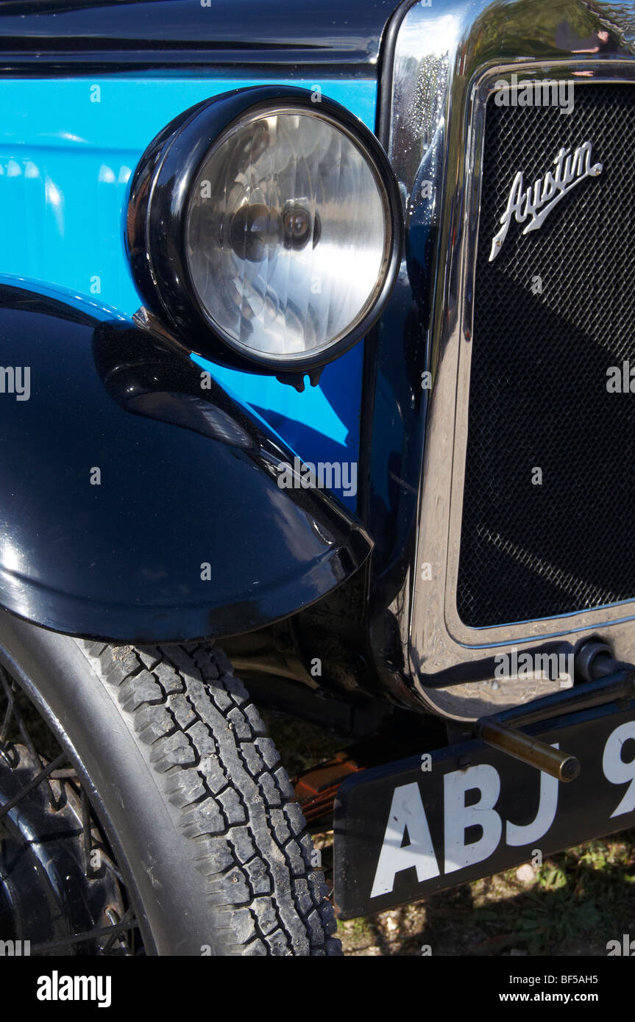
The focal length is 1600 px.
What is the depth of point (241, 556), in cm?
106.0
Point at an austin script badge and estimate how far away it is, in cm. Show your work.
Pixel: (545, 193)
Endpoints: (490, 253), (590, 151)
Size in pixels = √((590 - 490)² + (253 - 151)²) = 143 px
Physical size ≈ 10.5 cm
Depth = focal length × physical size / size in pixels = 1600 × 10.5 / 143 = 117.5 cm
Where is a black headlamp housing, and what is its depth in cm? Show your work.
Pixel: (171, 217)
Endpoints: (197, 354), (263, 86)
Size in pixels = √((263 - 197)² + (354 - 86)²) = 276 px
Physical size ≈ 18.4 cm
Depth = focal length × physical size / size in pixels = 1600 × 18.4 / 276 = 106.7 cm
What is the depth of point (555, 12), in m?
1.153
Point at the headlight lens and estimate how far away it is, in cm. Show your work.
Pixel: (265, 231)
Endpoints: (246, 88), (285, 378)
Size in pixels = √((285 - 246)² + (378 - 88)²) = 293 px
Physical size ≈ 19.8 cm
Depth = focal length × physical size / size in pixels = 1600 × 19.8 / 293 = 108.1 cm
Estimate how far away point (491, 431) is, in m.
1.212
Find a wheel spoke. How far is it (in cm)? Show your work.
Pixel: (86, 936)
Endpoints: (31, 951), (137, 923)
Size in pixels = √((137 - 31)² + (951 - 923)²) = 110 px
Physical size ≈ 7.9 cm
Depth = focal length × physical size / size in pixels = 1600 × 7.9 / 110 = 114.9 cm
